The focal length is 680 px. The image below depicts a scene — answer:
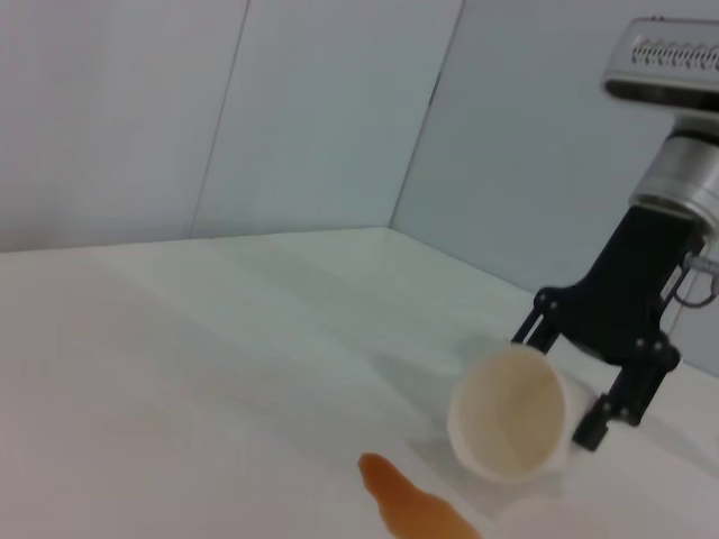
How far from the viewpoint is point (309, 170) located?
29.92 inches

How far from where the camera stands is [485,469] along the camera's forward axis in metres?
0.404

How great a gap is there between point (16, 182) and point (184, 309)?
5.69 inches

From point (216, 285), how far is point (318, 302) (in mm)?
93

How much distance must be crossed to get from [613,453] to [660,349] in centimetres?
16.6

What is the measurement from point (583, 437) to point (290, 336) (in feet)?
0.705

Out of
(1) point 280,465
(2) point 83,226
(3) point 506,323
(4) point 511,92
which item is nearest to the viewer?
(1) point 280,465

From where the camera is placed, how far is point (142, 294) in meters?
0.484

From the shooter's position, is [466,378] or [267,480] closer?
[267,480]

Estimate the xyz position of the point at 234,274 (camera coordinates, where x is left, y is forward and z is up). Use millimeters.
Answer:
(101, 587, -2)

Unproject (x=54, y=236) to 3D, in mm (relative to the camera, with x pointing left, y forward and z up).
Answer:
(226, 524, 27)

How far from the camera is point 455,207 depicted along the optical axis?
3.051ft

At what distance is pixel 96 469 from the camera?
0.994 ft

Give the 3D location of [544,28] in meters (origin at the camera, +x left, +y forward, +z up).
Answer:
(-0.233, 0.838, 0.297)

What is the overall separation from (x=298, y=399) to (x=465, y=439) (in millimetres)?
104

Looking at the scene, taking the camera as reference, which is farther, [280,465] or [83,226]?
[83,226]

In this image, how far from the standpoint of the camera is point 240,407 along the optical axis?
0.392 m

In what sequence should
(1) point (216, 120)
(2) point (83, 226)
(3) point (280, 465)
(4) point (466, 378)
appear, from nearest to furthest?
(3) point (280, 465) < (4) point (466, 378) < (2) point (83, 226) < (1) point (216, 120)

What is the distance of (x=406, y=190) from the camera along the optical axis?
96.3 centimetres

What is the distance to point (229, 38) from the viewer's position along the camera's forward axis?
0.582 metres

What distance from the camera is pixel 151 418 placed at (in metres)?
0.352

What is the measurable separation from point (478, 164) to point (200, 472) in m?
0.669
